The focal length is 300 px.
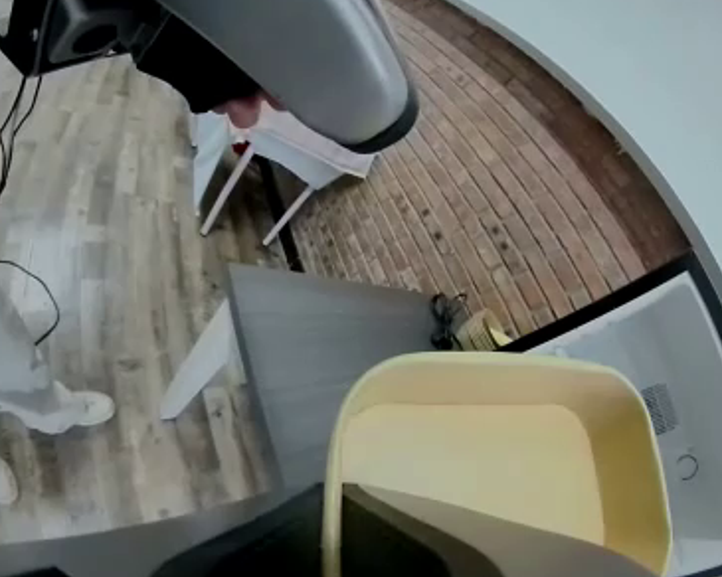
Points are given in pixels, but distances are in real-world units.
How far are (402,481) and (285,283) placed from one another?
39.2cm

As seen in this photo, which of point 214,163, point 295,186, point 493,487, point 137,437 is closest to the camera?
point 493,487

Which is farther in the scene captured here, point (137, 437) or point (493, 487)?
point (137, 437)

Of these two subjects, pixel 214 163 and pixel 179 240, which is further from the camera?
pixel 179 240

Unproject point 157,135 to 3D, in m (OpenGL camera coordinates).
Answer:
(-1.114, 0.894, -1.405)

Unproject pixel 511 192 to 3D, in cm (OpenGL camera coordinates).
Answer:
(49.6, 32.7, -93.5)

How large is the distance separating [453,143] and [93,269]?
1403 millimetres

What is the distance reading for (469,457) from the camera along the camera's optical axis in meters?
0.13

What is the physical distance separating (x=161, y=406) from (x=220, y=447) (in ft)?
0.80

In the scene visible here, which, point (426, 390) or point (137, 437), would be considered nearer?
point (426, 390)

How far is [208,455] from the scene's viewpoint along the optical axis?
0.81 meters

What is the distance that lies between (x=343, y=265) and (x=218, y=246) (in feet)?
1.96

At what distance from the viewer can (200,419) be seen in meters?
0.86

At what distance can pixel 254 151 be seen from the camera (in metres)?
1.06

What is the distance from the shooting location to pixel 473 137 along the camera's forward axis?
103.0 cm

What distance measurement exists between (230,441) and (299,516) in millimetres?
1031

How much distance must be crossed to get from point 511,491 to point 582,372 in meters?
0.07

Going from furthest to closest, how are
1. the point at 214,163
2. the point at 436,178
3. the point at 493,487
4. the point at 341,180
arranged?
the point at 341,180
the point at 436,178
the point at 214,163
the point at 493,487

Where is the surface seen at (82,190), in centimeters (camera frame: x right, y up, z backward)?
(-115.1, 45.5, -95.5)

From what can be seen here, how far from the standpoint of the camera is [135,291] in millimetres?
941

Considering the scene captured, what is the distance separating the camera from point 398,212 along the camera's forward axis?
3.939 feet

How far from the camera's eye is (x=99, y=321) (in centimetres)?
79.8

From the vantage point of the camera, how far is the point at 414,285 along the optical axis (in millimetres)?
1138
